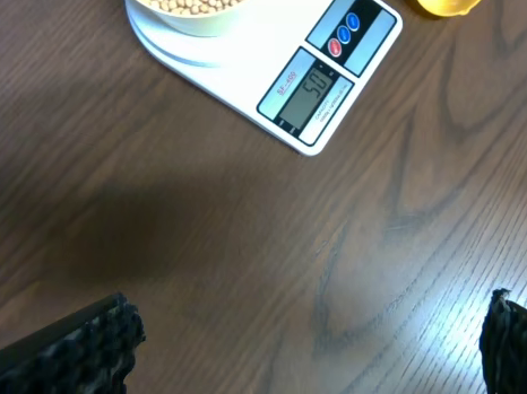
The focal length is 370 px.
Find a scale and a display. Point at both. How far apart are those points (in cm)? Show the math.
Scale: pixel (286, 68), depth ≈ 30.0 cm
Display: pixel (314, 87), depth ≈ 30.2 cm
Gap in the image plane ≈ 2.8 cm
Depth gap = 30.2 − 30.0 = 0.2 cm
Straight-line distance = √(gap in the image plane² + depth gap²) = √(2.8² + 0.2²) = 2.8 cm
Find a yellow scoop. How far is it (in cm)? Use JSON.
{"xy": [458, 5], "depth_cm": 33.1}
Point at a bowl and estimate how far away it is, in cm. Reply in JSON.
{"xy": [204, 25], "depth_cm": 26.0}
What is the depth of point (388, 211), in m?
0.307
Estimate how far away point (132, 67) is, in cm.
31.7
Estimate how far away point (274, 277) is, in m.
0.293
